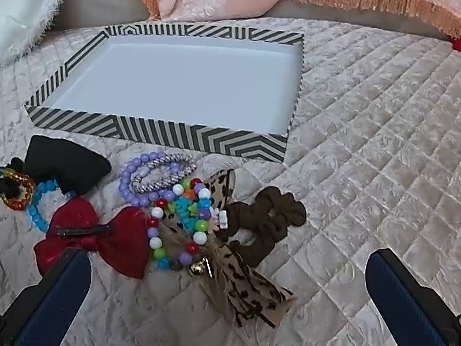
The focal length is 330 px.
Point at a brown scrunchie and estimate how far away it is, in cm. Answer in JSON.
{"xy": [269, 217], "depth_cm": 25.1}
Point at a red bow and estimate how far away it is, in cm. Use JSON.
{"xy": [121, 243], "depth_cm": 24.1}
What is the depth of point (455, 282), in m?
0.209
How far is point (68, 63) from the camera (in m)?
0.434
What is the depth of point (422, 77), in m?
0.420
